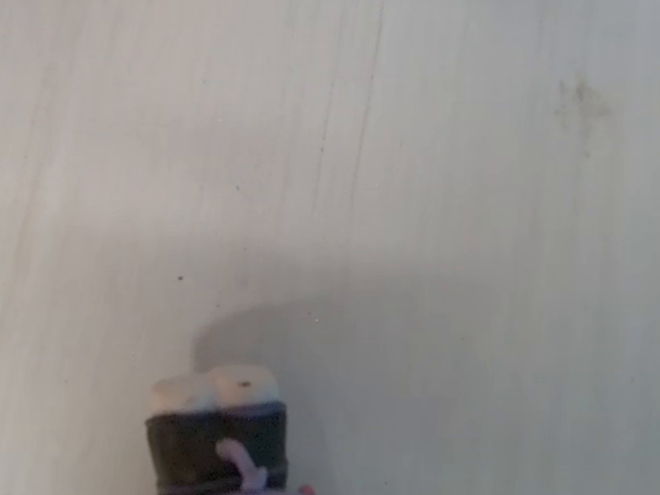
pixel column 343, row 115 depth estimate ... 12 cm.
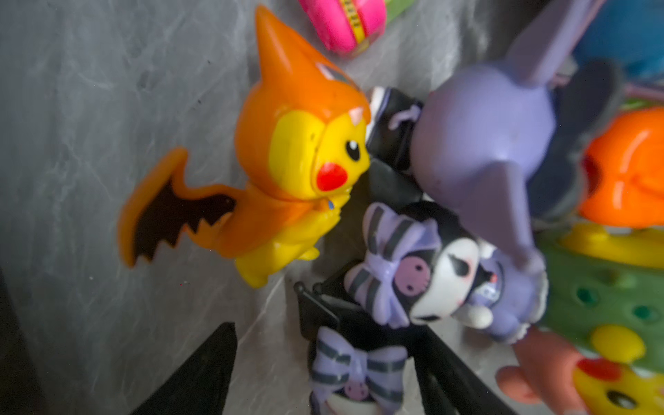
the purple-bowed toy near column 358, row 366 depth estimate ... 8 cm.
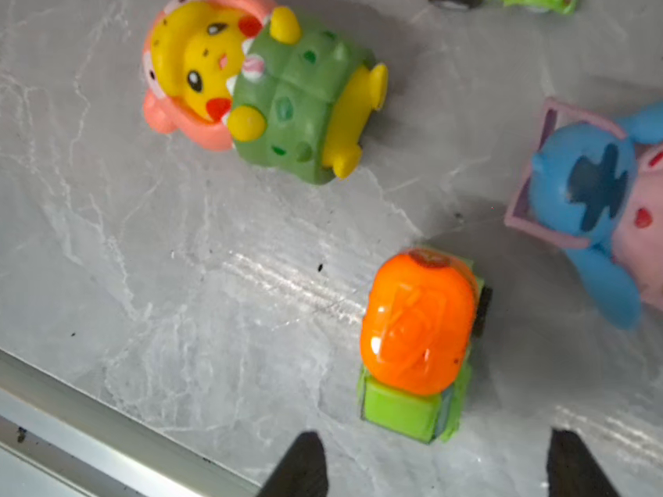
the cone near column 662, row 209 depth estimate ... 10 cm.
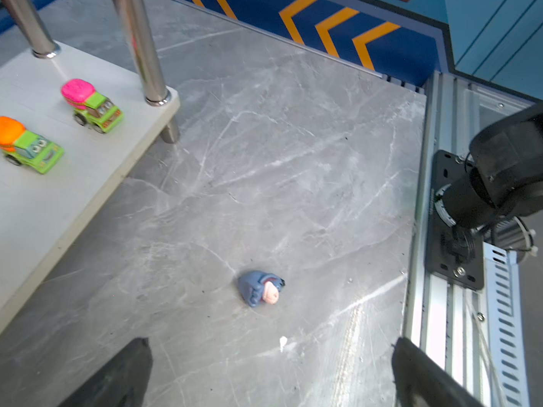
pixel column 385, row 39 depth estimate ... 52 cm.
